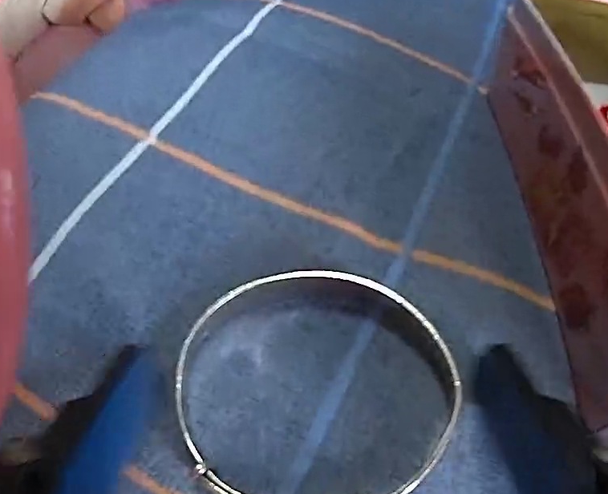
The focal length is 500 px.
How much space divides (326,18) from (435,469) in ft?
0.576

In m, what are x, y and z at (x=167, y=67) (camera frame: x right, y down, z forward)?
(-0.053, -0.069, 0.176)

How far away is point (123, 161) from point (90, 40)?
0.426 metres

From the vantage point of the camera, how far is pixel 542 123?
0.136 metres

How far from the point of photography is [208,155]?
0.155m

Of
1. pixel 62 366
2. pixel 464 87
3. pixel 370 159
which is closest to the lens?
pixel 62 366

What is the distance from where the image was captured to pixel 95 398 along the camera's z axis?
0.086 metres

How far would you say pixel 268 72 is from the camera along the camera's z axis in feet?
0.574

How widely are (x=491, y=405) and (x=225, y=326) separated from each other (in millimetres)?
70

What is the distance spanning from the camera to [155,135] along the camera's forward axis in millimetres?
158

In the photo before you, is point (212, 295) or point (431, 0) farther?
point (431, 0)

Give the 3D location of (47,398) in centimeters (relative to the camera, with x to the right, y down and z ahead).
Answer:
(-6.5, 3.9, 10.9)

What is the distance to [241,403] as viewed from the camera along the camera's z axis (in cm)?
11.4

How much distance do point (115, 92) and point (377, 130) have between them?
0.098 m

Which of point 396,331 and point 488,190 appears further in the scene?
point 488,190

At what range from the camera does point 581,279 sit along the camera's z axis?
4.55 inches

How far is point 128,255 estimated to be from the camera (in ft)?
0.440

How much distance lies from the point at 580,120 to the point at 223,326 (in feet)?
0.363

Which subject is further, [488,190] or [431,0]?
[431,0]

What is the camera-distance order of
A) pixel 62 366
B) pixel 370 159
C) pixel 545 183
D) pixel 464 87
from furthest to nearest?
pixel 464 87
pixel 370 159
pixel 545 183
pixel 62 366

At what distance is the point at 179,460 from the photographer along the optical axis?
4.17 inches

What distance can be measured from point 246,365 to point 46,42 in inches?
22.24

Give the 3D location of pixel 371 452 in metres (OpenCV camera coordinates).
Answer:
(0.016, 0.049, 0.108)
